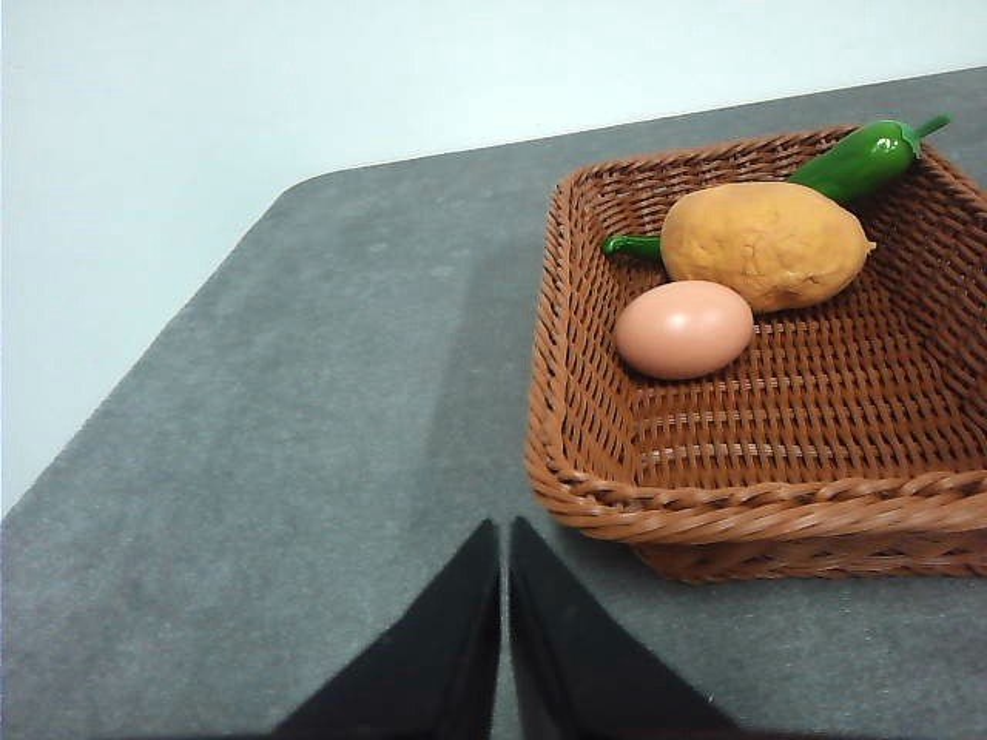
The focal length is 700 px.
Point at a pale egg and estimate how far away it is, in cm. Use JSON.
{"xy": [682, 327], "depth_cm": 29.7}
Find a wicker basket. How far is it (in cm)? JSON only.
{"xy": [725, 494], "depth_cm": 19.1}
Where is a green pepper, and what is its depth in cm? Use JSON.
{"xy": [856, 159], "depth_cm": 35.3}
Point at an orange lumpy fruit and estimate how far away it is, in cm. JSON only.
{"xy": [767, 245], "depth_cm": 31.4}
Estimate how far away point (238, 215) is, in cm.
75.8
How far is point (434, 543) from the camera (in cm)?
27.8
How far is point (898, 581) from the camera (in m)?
0.231
